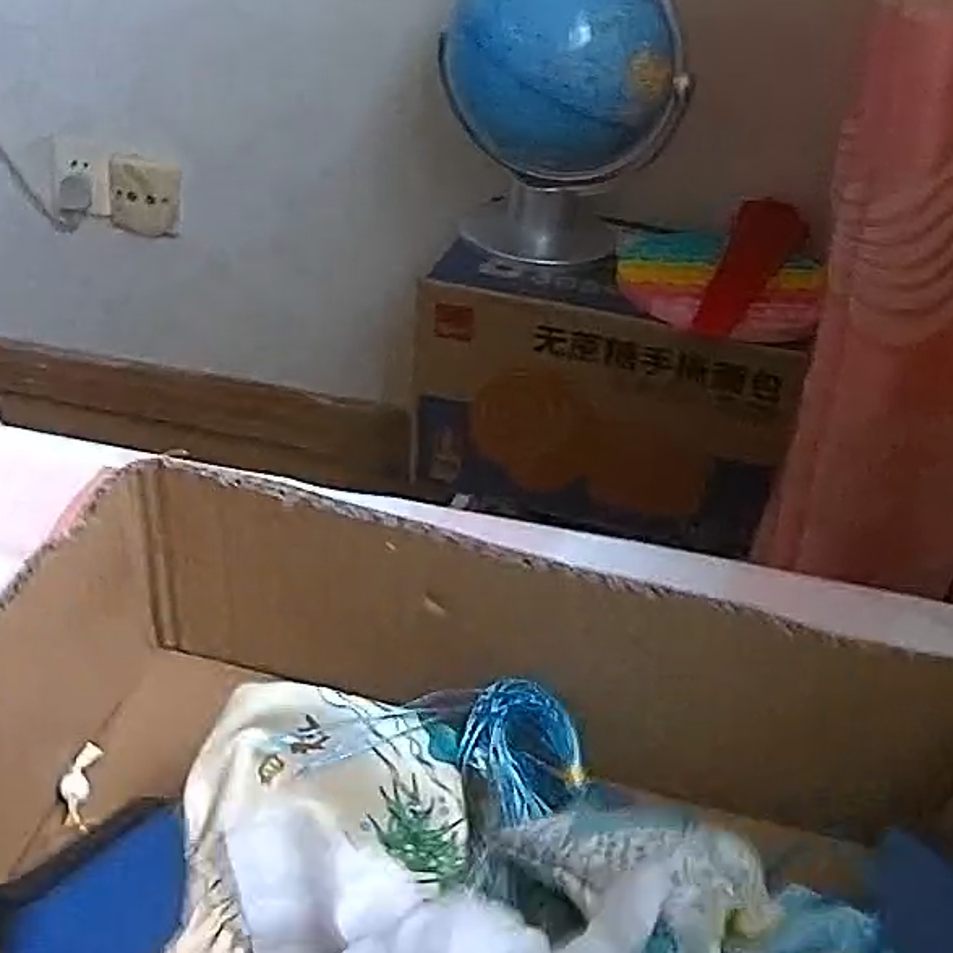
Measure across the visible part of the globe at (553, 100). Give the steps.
Real size ≈ 19.5 cm
Edges: (455, 116), (687, 79)
Size in the image = √((687 - 455)² + (116 - 79)²) = 235 px
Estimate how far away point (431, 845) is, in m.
0.262
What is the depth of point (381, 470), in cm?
136.4
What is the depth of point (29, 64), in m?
1.201
